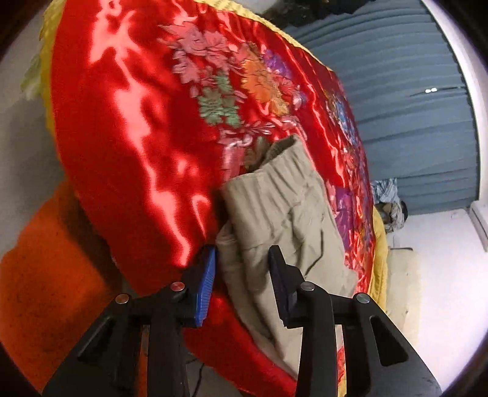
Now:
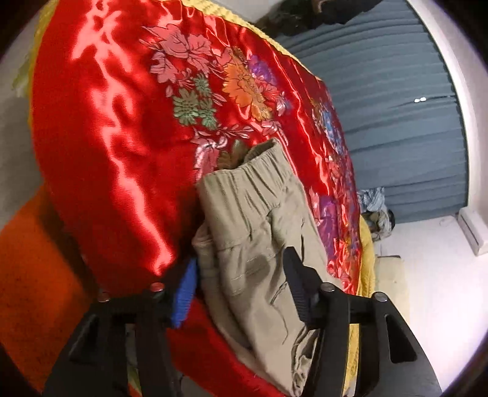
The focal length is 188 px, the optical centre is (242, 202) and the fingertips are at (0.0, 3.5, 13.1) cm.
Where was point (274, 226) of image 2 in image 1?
[294, 223]
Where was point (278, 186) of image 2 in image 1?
[299, 183]
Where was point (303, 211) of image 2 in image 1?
[323, 206]
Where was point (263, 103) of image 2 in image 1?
[281, 98]
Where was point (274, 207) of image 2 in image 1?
[295, 205]
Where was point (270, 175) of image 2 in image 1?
[291, 173]
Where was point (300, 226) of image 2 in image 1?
[320, 221]
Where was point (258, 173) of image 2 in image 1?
[280, 173]
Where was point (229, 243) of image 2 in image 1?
[254, 243]
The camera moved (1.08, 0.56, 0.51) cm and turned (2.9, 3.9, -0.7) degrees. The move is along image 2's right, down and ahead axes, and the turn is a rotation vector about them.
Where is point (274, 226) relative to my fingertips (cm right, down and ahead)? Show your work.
Match in image 1: (294, 223)
Lens distortion: too large to triangulate
Depth by eye ~ 13.7 cm
Right of the camera = (x - centre x) * depth / focal length = (274 - 242) * 13.7 / 188 = 2.3 cm
Down from the camera = (y - centre y) * depth / focal length = (226 - 202) * 13.7 / 188 = 1.7 cm
From the fingertips = (right, down, depth) - fingertips = (2.3, 1.7, 13.7) - (0.0, 3.5, 13.1) = (2.3, -1.8, 0.6) cm
Between the fingers? maybe
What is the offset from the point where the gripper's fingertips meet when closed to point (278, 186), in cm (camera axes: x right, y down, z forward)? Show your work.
Match in image 1: (299, 183)
Lens distortion: too large to triangulate
Depth by eye ~ 15.4 cm
Right of the camera = (x - centre x) * depth / focal length = (278 - 242) * 15.4 / 188 = 2.9 cm
Down from the camera = (y - centre y) * depth / focal length = (186 - 202) * 15.4 / 188 = -1.3 cm
From the fingertips = (right, down, depth) - fingertips = (2.9, -1.3, 15.4) - (0.0, 3.5, 13.1) = (2.9, -4.8, 2.3) cm
Between the fingers? no
